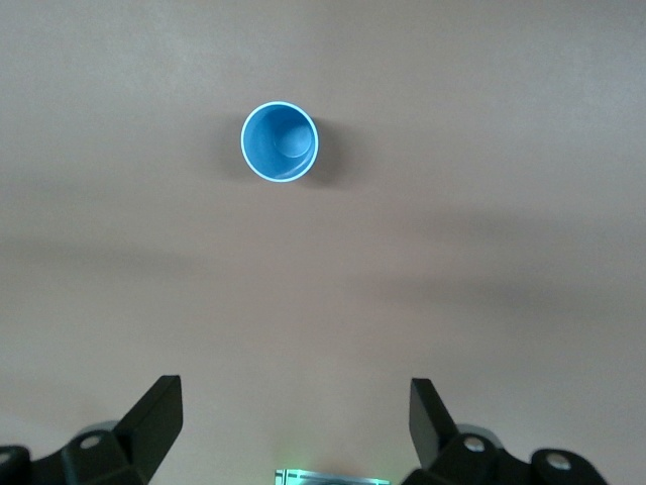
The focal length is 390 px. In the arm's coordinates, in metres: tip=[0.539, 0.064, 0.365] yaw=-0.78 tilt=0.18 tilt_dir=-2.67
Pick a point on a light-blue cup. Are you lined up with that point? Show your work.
Light-blue cup: pixel (279, 138)
Going straight down, the gripper lands at: (329, 211)
Error right in the image ≈ -0.063 m
Error up in the image ≈ 0.094 m
Image right, in the arm's axes = (cos(yaw), sin(yaw)) = (cos(-0.78), sin(-0.78)) = (0.711, -0.703)
Image up, in the arm's axes = (-sin(yaw), cos(yaw)) = (0.703, 0.711)
Move = error right · image right + error up · image up = -0.063 · (0.711, -0.703) + 0.094 · (0.703, 0.711) = (0.021, 0.111) m
Goal = tip + move = (0.539, 0.064) + (0.021, 0.111) = (0.560, 0.175) m
Distance to move = √(0.021² + 0.111²) = 0.113 m
Lined up (within 0.02 m)? 0.113 ≥ 0.02, so no
